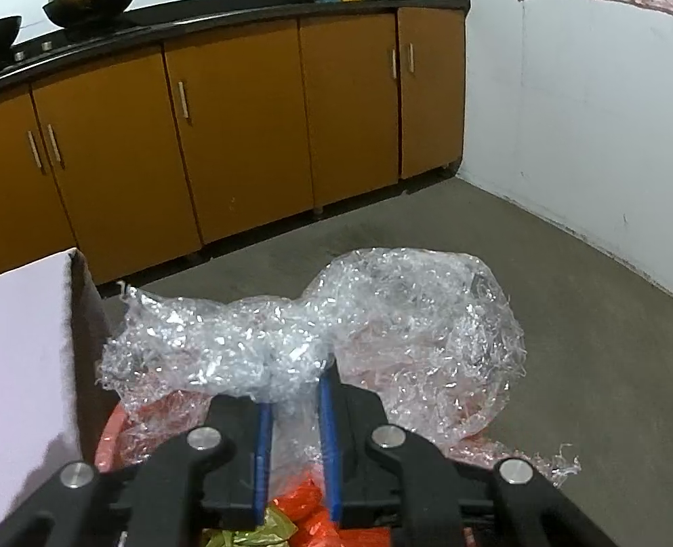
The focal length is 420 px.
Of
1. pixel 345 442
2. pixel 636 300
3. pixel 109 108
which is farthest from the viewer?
pixel 636 300

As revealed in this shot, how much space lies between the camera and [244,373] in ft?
0.336

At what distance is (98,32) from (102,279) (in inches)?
31.56

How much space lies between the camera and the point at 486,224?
57.59 inches

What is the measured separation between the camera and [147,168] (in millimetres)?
1075

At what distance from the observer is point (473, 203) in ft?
5.252

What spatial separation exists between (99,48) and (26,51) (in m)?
0.307

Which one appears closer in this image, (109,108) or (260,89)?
(109,108)

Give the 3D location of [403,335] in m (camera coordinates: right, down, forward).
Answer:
(0.021, 0.019, 0.128)

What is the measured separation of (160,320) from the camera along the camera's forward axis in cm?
11.9

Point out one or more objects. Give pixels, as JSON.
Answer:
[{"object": "clear crinkled sheet", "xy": [366, 336]}]

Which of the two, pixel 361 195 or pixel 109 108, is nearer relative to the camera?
pixel 109 108

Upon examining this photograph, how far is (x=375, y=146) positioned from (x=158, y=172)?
77.1cm

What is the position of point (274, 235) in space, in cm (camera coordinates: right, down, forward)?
(-21.9, -13.6, 146.6)

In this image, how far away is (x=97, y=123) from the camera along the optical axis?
932mm

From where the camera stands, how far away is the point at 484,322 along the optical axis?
13.5 cm

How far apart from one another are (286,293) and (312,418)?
43.87 inches

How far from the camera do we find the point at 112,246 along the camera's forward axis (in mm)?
1126
